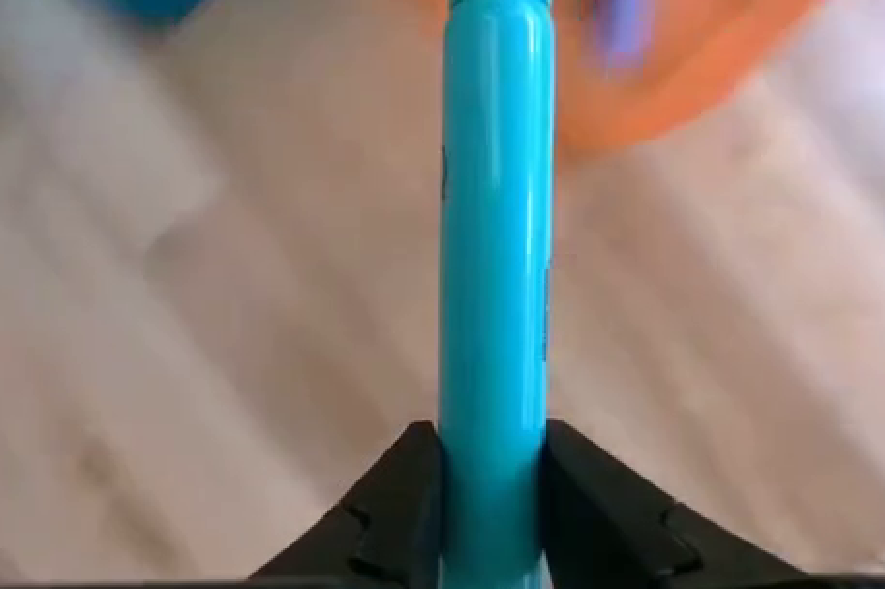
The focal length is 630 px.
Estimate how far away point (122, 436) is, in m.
0.213
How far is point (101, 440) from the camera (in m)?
0.212
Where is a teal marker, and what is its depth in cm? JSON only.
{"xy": [502, 35], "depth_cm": 8.7}
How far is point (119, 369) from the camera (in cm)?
21.2
